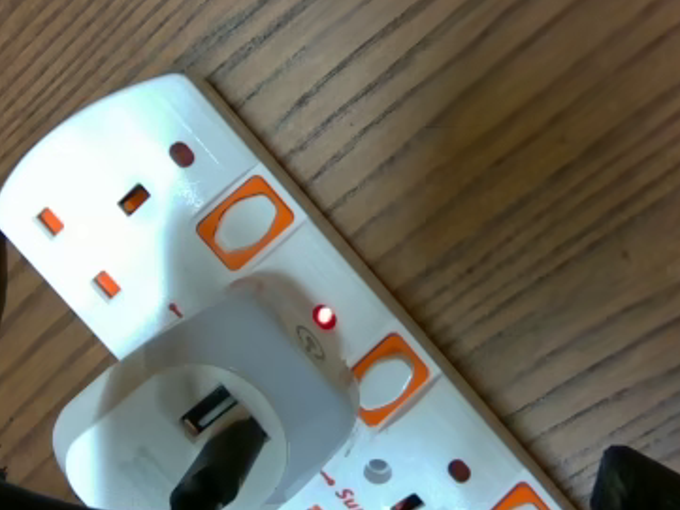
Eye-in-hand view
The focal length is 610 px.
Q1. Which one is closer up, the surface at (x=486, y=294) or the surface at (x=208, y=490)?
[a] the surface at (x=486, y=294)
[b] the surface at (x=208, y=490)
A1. [b]

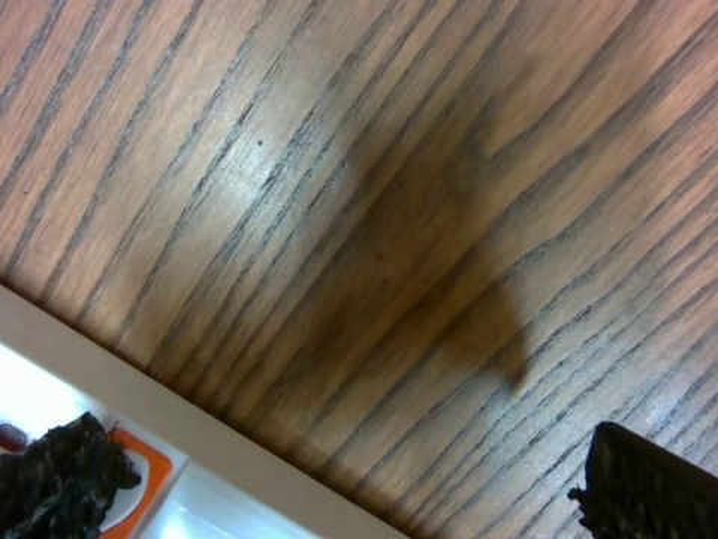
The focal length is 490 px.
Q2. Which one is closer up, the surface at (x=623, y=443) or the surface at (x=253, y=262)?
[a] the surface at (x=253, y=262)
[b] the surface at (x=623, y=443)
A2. [b]

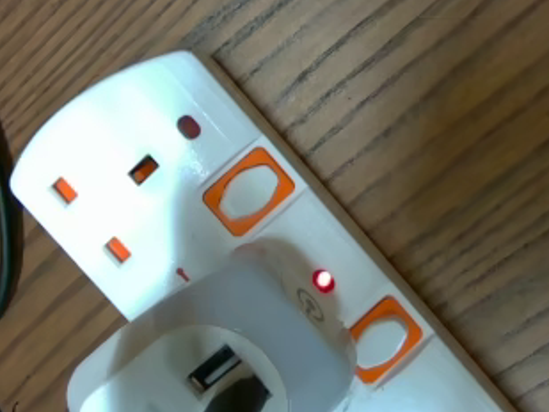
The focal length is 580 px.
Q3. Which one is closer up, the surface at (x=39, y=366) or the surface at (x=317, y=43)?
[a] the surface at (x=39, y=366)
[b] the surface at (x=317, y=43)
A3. [b]

